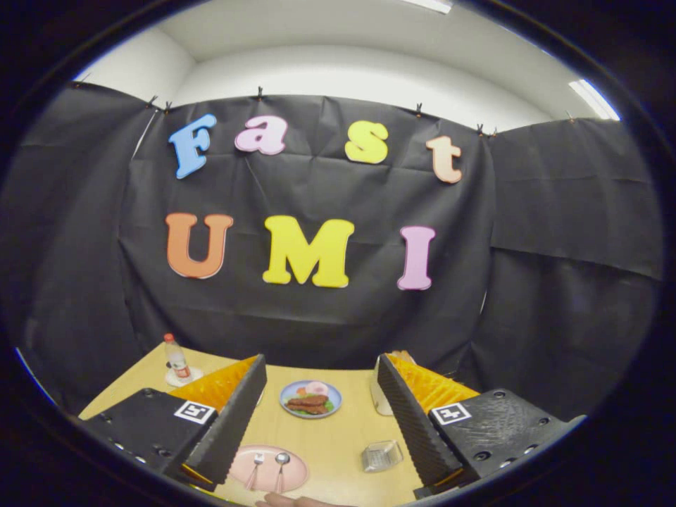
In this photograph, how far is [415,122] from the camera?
2.733ft

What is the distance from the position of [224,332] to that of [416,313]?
2.826ft

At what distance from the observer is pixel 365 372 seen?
0.786 meters

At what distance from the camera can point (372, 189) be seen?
0.859 m

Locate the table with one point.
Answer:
[324, 440]

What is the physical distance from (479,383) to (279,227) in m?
1.292

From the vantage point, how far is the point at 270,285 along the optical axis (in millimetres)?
858

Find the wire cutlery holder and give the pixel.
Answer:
[382,455]

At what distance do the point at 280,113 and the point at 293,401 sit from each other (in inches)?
48.31

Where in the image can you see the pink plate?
[240,470]

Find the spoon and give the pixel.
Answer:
(282,460)

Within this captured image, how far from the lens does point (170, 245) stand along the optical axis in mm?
784

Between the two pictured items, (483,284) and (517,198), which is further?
(483,284)

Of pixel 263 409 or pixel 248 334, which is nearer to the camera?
pixel 263 409

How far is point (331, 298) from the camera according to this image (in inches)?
35.12

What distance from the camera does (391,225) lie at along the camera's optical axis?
88.5cm

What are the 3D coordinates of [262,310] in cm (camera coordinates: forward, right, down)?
(86.4, -30.8, 26.8)

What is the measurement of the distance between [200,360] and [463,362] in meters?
1.267

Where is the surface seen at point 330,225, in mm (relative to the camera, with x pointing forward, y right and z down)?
(861, -28, -122)

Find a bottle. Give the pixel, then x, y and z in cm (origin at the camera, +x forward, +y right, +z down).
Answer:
[177, 359], at (49.8, -50.0, 38.0)

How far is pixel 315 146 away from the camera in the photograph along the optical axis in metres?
0.807

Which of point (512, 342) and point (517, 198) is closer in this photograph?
point (512, 342)
